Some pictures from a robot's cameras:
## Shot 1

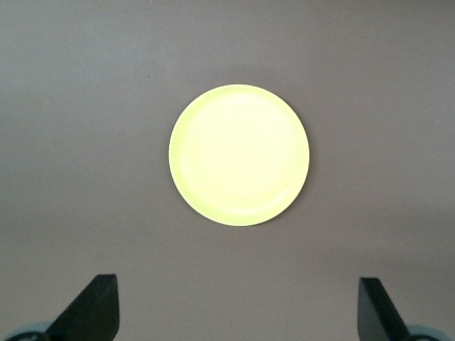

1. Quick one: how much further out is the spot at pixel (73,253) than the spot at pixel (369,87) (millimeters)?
104 millimeters.
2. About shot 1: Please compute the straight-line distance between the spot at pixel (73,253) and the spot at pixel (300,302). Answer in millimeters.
328 millimeters.
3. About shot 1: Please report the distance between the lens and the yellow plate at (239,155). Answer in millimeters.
551 millimeters.
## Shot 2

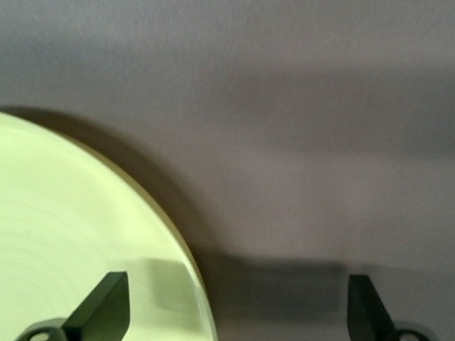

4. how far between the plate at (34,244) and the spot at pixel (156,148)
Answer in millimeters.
64 millimeters.
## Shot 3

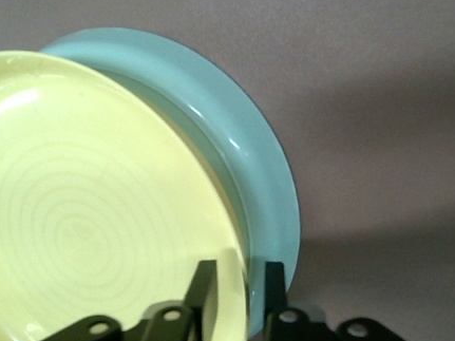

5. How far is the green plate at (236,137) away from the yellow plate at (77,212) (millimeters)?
92 millimeters.
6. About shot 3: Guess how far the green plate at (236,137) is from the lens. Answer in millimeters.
173 millimeters.
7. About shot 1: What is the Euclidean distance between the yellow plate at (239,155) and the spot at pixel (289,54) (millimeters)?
150 millimeters.
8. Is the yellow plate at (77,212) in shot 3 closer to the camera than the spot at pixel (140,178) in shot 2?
No.
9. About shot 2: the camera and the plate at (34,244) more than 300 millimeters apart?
No.
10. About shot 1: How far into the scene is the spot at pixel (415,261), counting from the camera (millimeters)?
526 millimeters.
